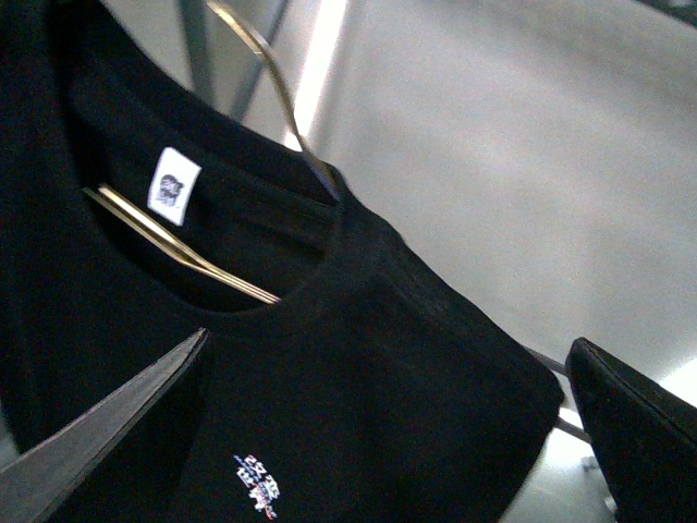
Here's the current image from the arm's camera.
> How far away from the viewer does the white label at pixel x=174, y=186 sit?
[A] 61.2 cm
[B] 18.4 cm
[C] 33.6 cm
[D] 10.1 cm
[B] 18.4 cm
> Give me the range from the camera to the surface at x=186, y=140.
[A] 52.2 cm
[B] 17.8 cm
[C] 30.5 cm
[B] 17.8 cm
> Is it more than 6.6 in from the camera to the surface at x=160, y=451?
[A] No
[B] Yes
[A] No
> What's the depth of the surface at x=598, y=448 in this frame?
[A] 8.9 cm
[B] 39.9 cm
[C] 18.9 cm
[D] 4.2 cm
[A] 8.9 cm
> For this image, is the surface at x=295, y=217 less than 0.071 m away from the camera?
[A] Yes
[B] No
[B] No
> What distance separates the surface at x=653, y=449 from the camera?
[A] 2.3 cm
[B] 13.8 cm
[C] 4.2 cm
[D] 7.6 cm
[D] 7.6 cm
